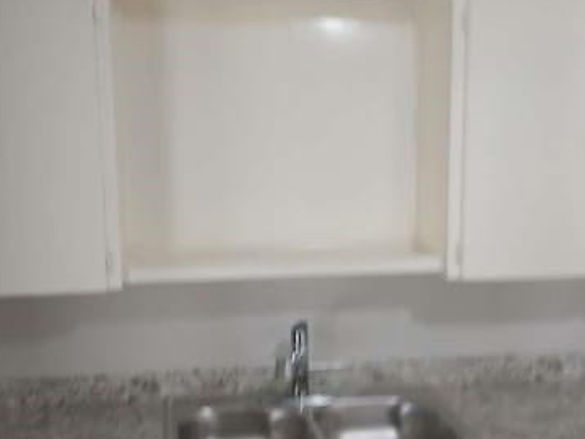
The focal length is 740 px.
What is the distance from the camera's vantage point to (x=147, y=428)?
6.60 feet

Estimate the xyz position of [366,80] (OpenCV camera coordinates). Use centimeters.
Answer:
(23, -43, 232)

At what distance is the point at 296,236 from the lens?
7.67ft

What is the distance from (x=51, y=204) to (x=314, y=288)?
0.86 meters

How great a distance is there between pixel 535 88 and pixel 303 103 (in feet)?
2.23

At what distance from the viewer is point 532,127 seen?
2058mm

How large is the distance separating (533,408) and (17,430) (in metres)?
1.47

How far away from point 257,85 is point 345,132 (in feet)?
1.02

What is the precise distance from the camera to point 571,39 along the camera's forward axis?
204cm

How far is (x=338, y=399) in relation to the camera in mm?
2244

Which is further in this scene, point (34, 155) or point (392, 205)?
point (392, 205)

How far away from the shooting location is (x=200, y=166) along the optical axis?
226 centimetres

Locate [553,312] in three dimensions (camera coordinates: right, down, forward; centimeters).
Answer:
(86, 31, 244)

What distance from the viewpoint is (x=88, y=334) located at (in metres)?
2.22

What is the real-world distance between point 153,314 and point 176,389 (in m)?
0.24

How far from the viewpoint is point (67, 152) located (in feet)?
6.19

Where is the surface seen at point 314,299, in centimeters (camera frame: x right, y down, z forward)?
(7, 26, 233)

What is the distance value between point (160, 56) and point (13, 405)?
3.71 feet

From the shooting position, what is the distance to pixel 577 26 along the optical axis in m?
2.04

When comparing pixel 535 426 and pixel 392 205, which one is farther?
pixel 392 205
